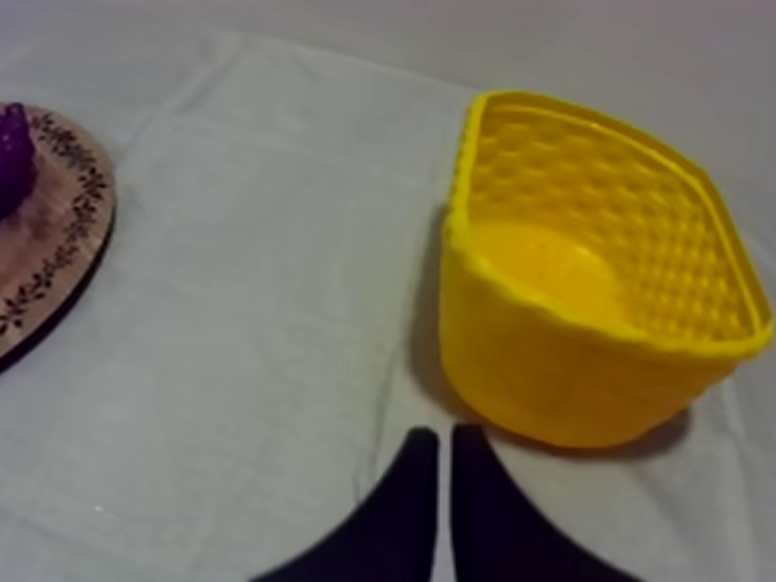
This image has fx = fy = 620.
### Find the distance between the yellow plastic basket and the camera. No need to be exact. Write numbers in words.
eighteen inches

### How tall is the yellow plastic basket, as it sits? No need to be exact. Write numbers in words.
four inches

